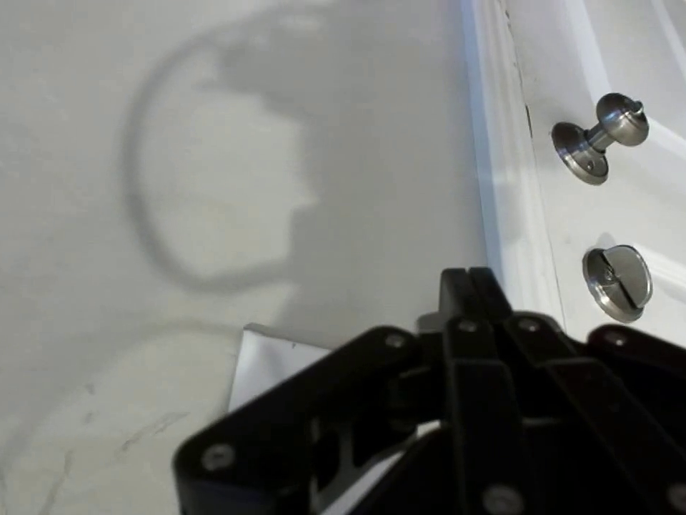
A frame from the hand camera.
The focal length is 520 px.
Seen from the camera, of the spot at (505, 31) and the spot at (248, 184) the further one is the spot at (505, 31).
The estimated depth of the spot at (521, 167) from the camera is 39 centimetres.
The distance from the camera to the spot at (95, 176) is 23 centimetres.
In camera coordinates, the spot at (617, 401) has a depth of 9 centimetres.
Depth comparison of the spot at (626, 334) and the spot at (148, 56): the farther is the spot at (148, 56).
